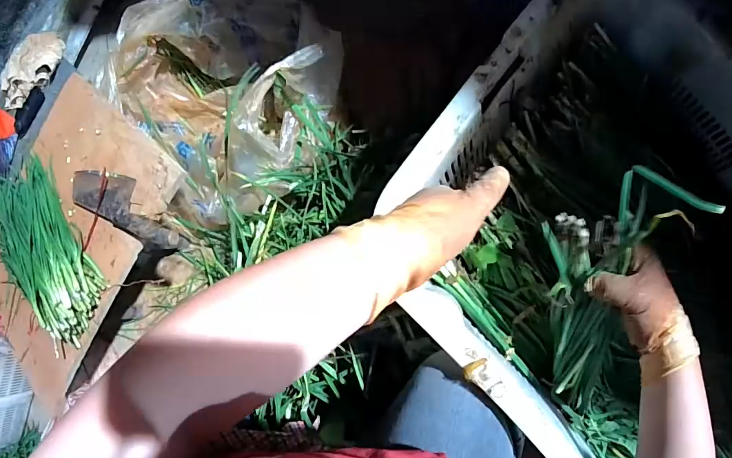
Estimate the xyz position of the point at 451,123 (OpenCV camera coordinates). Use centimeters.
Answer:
(7.8, -9.3, 36.4)

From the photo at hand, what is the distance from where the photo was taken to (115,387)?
0.558ft

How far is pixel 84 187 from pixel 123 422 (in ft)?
1.866

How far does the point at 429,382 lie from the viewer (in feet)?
1.221

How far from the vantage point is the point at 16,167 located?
0.687 m

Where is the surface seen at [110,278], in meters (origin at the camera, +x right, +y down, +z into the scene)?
(-0.377, 0.069, 0.545)

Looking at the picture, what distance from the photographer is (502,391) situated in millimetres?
330

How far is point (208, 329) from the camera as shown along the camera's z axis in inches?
7.75

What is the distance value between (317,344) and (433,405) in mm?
172

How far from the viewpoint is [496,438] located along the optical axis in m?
0.339

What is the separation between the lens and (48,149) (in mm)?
623

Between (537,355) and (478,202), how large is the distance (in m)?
0.271

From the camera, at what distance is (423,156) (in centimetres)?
36.5

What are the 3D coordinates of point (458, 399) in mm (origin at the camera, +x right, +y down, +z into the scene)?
(87, 147, 349)

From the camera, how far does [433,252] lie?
28.2 centimetres
